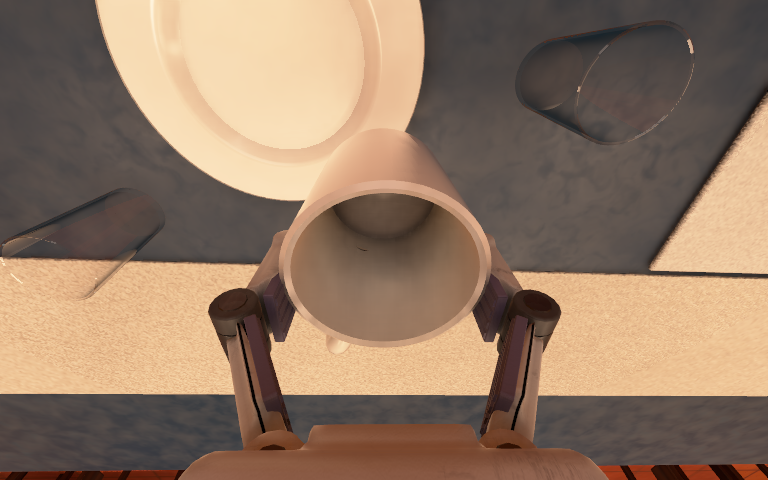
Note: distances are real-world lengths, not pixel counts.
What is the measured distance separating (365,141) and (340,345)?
96 mm

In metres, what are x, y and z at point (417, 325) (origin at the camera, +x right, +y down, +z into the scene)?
(0.015, 0.037, 0.129)

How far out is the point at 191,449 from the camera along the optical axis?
2.152 ft

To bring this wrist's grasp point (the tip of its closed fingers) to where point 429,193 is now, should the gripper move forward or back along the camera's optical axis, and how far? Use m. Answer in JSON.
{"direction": "back", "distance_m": 0.048}

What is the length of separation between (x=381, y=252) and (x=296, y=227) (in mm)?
90

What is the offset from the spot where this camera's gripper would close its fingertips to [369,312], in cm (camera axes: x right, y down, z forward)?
(-0.7, 2.4, 0.2)

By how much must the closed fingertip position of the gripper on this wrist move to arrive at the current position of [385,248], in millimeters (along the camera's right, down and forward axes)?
(1, -5, 46)

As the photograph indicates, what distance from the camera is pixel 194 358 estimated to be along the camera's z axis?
1.570ft

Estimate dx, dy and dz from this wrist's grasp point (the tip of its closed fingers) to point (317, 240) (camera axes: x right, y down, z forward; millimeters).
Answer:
(-32, -10, 7)

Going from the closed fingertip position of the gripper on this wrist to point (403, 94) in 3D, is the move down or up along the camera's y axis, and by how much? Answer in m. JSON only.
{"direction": "up", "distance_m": 0.142}

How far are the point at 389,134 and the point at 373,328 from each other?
9.1cm

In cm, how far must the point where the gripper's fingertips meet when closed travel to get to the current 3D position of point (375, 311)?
2.4

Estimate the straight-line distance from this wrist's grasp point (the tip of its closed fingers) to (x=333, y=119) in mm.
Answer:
206

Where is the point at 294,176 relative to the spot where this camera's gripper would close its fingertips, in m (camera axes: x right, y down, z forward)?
(-0.093, -0.076, 0.171)

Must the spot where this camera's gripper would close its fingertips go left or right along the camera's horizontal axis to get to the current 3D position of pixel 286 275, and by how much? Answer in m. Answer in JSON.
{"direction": "left", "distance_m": 0.035}

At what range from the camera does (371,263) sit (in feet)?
0.553

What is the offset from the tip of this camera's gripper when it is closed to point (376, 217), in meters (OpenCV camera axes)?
(-0.005, -0.024, 0.047)

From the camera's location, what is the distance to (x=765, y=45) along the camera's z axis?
0.270m

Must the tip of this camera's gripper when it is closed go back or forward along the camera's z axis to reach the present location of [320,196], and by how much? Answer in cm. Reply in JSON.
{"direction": "back", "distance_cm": 4.5}

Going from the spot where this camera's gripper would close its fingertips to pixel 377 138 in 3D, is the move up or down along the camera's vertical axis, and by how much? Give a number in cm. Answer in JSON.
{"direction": "up", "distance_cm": 5.7}
